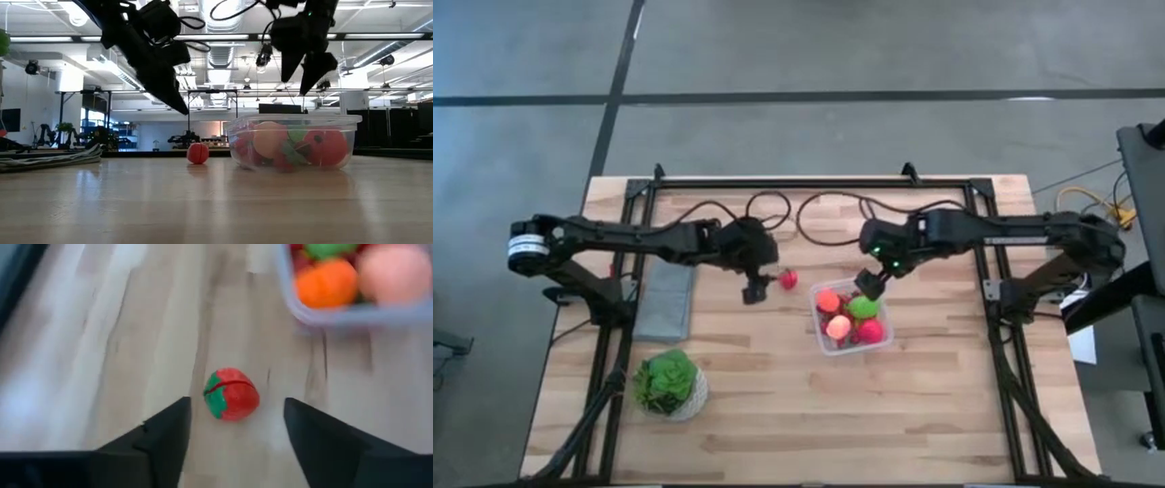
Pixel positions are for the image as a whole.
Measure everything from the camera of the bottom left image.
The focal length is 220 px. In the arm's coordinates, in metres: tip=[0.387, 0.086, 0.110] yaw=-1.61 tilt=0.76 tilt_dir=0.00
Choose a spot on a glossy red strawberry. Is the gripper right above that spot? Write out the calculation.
Glossy red strawberry: at (231, 393)
Going straight down, the gripper lands at: (234, 433)
Error right in the picture: about -0.003 m
Error up in the picture: about 0.025 m
Picture right, in the arm's axes = (cos(yaw), sin(yaw)) = (cos(-1.61), sin(-1.61)) = (-0.039, -0.999)
Picture up, in the arm's axes = (-sin(yaw), cos(yaw)) = (0.999, -0.039)
Move = error right * picture right + error up * picture up = -0.003 * (-0.039, -0.999) + 0.025 * (0.999, -0.039) = (0.025, 0.002) m
New position = tip + move = (0.387, 0.086) + (0.025, 0.002) = (0.412, 0.088) m
Distance to move = sqrt(0.025^2 + 0.002^2) = 0.025 m
Lined up (within 0.02 m)? 0.025 >= 0.02, so no
